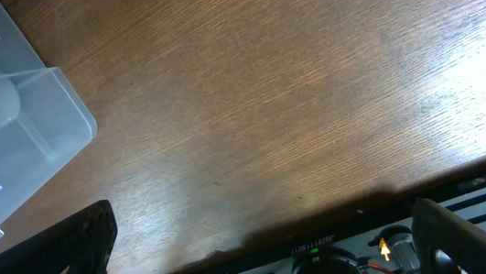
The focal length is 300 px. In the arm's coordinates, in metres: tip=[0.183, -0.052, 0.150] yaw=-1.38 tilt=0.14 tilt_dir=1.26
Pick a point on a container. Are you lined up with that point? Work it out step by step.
Container: pixel (31, 121)
Where the gripper would land: (282, 81)
Offset right in the image: about -0.246 m
Offset up in the image: about -0.049 m
Image right, in the arm's axes = (cos(yaw), sin(yaw)) = (cos(-1.38), sin(-1.38)) = (0.190, -0.982)
Image up, in the arm's axes = (-sin(yaw), cos(yaw)) = (0.982, 0.190)
Move = offset right * image right + offset up * image up = -0.246 * (0.190, -0.982) + (-0.049) * (0.982, 0.190) = (-0.095, 0.232) m
New position = tip + move = (0.183, -0.052) + (-0.095, 0.232) = (0.088, 0.180) m
Distance to move = sqrt((-0.095)^2 + 0.232^2) = 0.251 m
Lined up (within 0.02 m)? 0.251 >= 0.02, so no
